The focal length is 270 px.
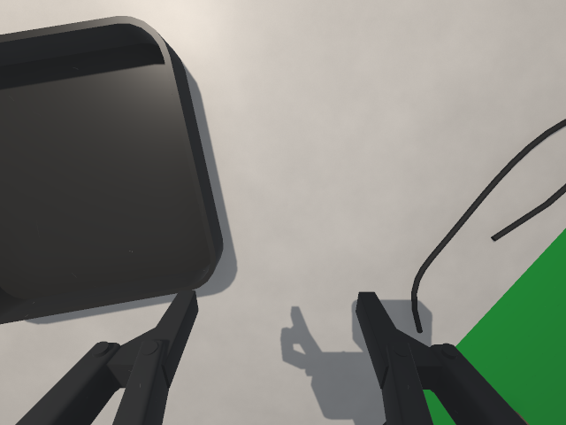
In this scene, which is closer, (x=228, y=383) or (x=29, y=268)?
(x=29, y=268)

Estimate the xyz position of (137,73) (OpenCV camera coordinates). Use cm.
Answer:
(-12.1, -11.6, 22.5)

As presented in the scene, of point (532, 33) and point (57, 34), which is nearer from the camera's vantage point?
point (57, 34)

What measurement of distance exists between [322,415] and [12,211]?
37.7 centimetres

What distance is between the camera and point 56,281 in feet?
0.847

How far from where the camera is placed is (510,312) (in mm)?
1145

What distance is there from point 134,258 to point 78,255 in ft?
0.170

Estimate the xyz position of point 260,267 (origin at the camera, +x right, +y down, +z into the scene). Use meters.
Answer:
(-0.022, 0.055, 0.269)

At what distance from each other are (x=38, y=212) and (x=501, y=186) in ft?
1.430

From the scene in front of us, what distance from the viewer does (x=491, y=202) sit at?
0.874 ft

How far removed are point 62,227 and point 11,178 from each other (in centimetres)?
5.7

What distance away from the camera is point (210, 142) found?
0.242 meters

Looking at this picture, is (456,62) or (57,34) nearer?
(57,34)

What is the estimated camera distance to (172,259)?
0.259 meters

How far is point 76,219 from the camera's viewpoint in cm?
24.7

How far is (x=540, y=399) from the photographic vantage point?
1249 mm

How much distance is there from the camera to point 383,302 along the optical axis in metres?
0.283
